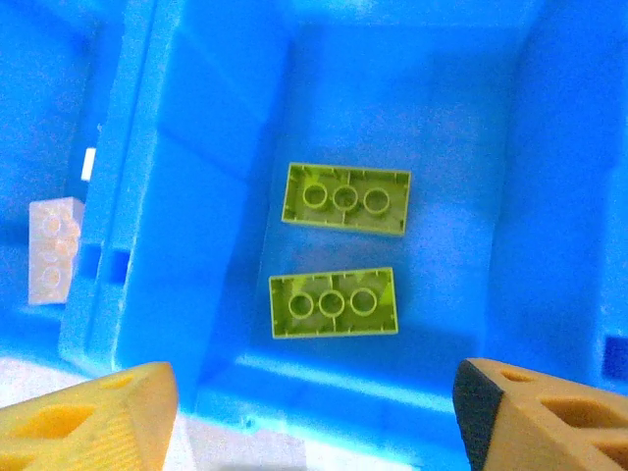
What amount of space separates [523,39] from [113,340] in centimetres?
24.1

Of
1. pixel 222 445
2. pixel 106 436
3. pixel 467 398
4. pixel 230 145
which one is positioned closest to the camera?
pixel 106 436

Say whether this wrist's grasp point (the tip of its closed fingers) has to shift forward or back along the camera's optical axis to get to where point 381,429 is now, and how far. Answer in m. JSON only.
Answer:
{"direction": "forward", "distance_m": 0.065}

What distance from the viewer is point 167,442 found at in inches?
3.52

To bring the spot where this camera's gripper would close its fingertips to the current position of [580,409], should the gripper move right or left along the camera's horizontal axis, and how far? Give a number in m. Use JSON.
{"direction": "right", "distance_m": 0.049}

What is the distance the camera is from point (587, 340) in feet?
0.327

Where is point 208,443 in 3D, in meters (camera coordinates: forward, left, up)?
(0.228, 0.060, -0.123)

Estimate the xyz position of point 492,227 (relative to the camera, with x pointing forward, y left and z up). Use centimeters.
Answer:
(20.3, -9.7, 0.5)

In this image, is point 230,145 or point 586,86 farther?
point 230,145

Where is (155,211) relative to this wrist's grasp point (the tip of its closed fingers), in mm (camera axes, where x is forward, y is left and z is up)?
(41, 55, 44)

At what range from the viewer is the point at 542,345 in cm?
12.7

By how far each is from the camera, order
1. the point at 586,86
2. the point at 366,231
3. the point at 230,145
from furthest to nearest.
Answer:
1. the point at 366,231
2. the point at 230,145
3. the point at 586,86

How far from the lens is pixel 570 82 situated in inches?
5.42

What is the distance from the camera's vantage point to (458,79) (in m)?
0.215

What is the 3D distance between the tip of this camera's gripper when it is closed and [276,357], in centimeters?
13.1

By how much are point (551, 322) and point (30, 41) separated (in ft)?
1.012

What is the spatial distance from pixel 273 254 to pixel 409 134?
10.4 centimetres

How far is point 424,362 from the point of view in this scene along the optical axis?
0.665 feet

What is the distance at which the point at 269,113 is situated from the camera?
0.218 m

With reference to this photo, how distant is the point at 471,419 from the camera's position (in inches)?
3.36

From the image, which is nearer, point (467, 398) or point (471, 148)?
point (467, 398)

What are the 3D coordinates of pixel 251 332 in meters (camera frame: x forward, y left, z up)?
(0.224, 0.033, -0.055)

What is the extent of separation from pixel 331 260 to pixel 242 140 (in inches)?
3.20

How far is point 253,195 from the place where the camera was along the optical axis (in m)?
0.211

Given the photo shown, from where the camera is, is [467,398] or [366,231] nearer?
[467,398]

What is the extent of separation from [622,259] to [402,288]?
0.120 metres

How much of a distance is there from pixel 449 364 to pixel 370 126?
0.138 metres
